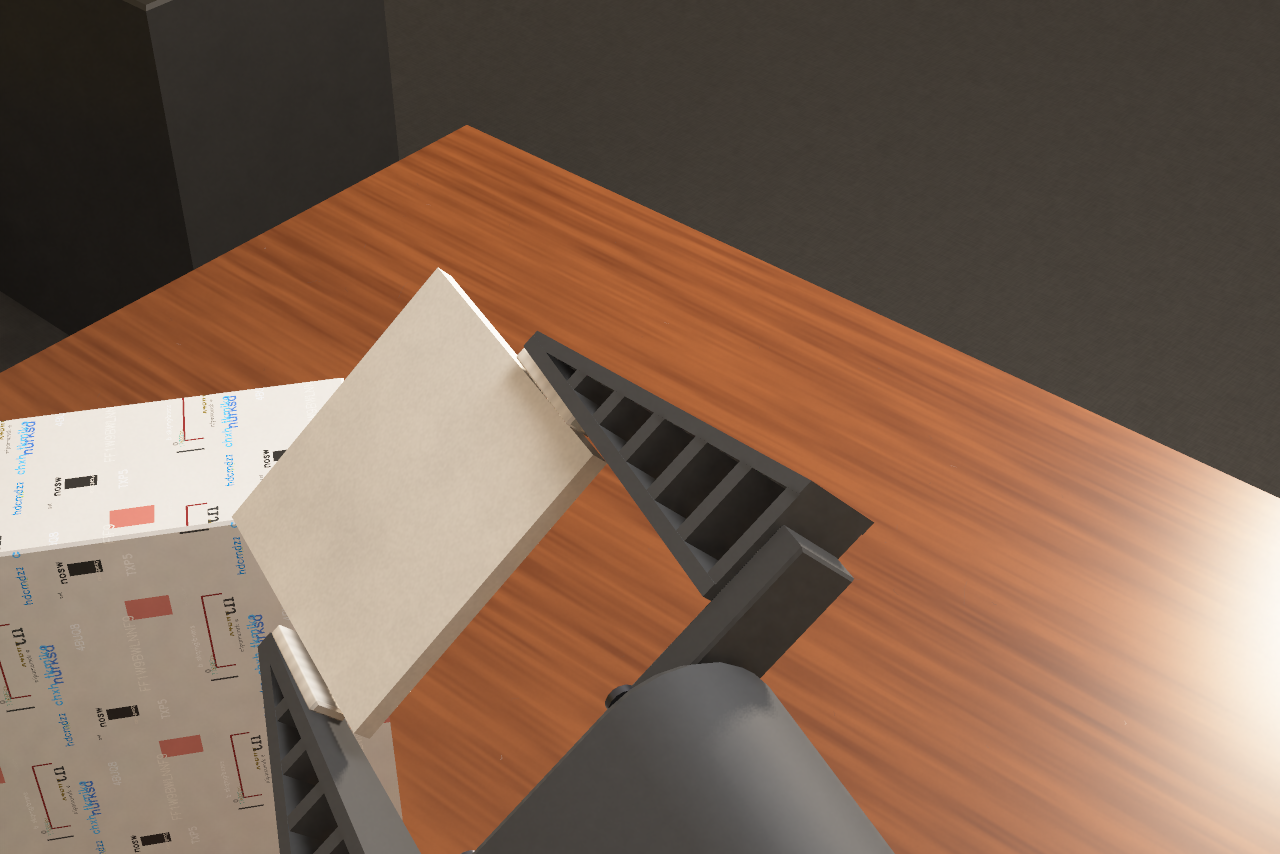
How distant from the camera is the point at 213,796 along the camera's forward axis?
505 mm

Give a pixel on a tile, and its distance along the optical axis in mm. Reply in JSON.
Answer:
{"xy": [412, 500], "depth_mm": 322}

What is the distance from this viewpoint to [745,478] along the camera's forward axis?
27.1 cm

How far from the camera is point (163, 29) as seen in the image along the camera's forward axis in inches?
71.14

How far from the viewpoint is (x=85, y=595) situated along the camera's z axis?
0.451 meters

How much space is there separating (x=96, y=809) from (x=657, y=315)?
437 mm

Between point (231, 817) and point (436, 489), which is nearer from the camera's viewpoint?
point (436, 489)

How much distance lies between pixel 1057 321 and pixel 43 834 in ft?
6.328

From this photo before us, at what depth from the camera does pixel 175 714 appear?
482 millimetres

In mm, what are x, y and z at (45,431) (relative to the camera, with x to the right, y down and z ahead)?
(-153, 1, 474)

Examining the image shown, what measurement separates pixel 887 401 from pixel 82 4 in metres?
1.299

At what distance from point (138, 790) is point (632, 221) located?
1.655ft

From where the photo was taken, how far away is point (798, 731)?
0.260 metres

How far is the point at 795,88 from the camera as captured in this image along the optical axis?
2756 mm

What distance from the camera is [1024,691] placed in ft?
2.252

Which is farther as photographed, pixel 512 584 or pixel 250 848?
pixel 512 584

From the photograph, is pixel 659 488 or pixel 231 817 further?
pixel 231 817

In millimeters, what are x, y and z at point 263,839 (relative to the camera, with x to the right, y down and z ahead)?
(-106, 116, 520)
